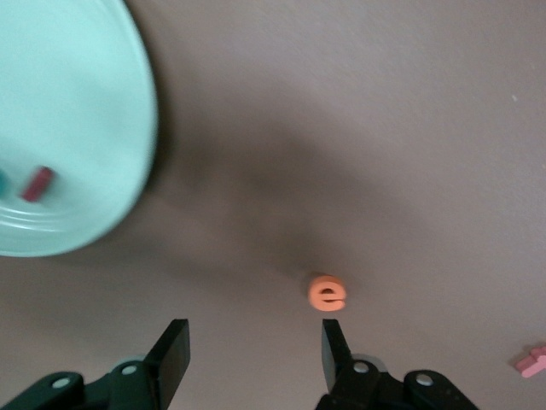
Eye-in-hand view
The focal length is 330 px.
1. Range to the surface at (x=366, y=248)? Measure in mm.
227 millimetres
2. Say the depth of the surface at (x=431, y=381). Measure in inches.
4.0 inches
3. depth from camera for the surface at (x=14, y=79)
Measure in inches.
7.7 inches
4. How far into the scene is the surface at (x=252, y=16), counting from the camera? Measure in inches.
7.1 inches
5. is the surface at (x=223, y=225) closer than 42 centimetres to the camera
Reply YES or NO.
YES
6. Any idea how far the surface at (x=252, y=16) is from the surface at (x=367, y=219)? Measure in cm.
14.0 centimetres
